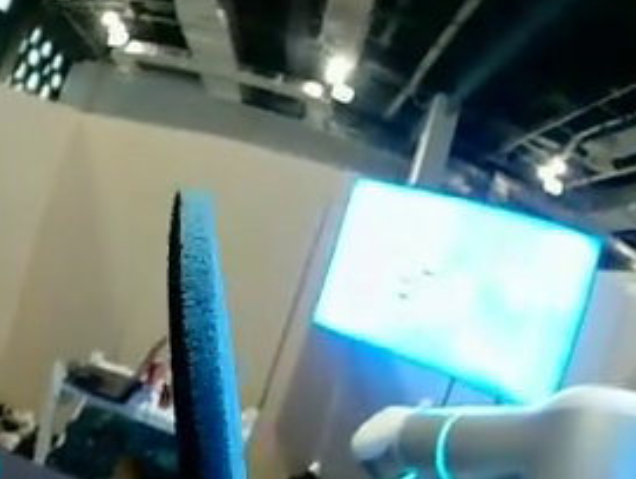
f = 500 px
Question: What's the distance from my viewpoint to the surface at [583, 379], in metres? Digits only.
Answer: 2.20

Question: In terms of distance from the camera, does the surface at [179, 144] exceed the surface at [456, 92]?
Answer: no

Question: how far away is the surface at [130, 233] from the camera in this shot
Report lengths in metres. Digits only.
Answer: 2.43

Question: the depth at the surface at [285, 268], in metres? Digits only.
Answer: 2.36

